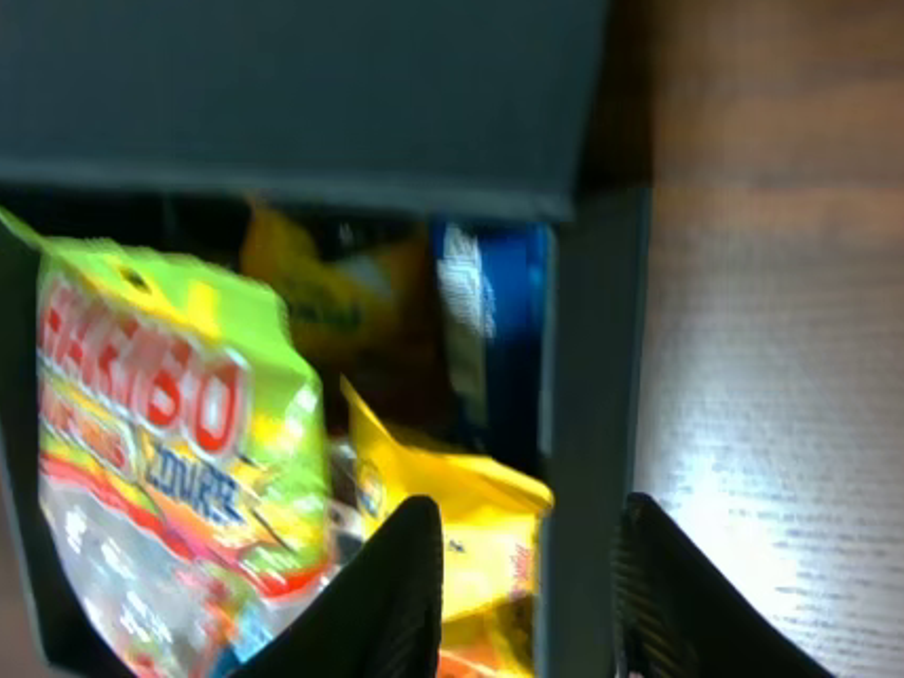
To swap the yellow snack packet located at (x=495, y=501) and the dark lid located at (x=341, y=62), which way should someone at the camera slide the dark lid, right or left?

right

To grab the yellow snack packet located at (x=495, y=501) from the side while staying clear of the dark lid, approach from its right or left side, camera's view?

right

If the photo were rotated 90 degrees clockwise, which would be further left: the yellow snack packet located at (x=495, y=501) or the dark lid?

the yellow snack packet

